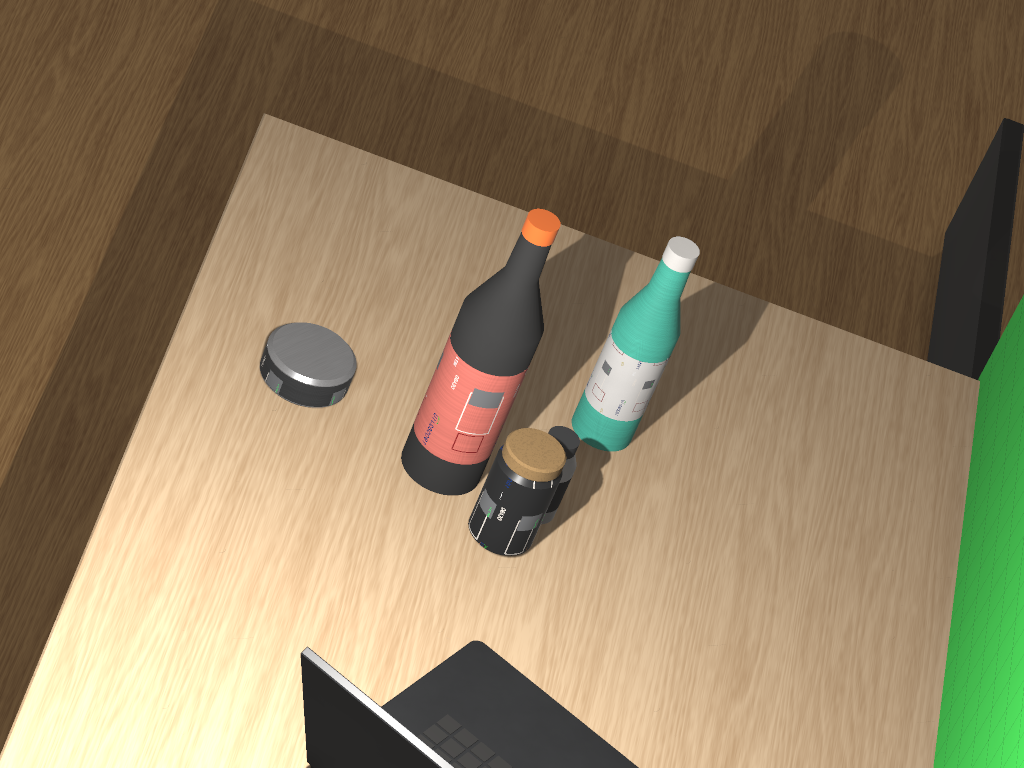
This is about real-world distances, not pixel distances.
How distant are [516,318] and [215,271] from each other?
383 millimetres

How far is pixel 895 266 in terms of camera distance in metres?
5.084

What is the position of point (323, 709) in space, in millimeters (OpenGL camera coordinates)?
(-149, -257, -2917)

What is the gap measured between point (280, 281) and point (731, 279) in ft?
5.014

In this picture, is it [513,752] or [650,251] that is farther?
[650,251]

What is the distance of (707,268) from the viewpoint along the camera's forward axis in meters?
4.945

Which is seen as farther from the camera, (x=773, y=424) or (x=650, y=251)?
(x=650, y=251)

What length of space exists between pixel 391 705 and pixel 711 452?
0.537 m

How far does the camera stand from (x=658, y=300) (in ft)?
11.058

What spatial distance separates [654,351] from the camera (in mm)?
3392

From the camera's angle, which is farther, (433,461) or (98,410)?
(98,410)

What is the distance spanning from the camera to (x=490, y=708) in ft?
10.345

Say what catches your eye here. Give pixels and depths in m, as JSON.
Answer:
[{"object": "jar", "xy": [517, 492], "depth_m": 3.262}, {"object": "bottle", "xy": [635, 354], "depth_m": 3.395}]

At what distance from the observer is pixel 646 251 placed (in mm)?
4930

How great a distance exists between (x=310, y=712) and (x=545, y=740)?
0.912 feet

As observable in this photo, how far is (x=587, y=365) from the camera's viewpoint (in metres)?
3.557

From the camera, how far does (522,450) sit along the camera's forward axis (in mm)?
3259

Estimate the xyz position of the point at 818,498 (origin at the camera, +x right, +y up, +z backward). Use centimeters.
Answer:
(29.2, -10.9, -351.9)
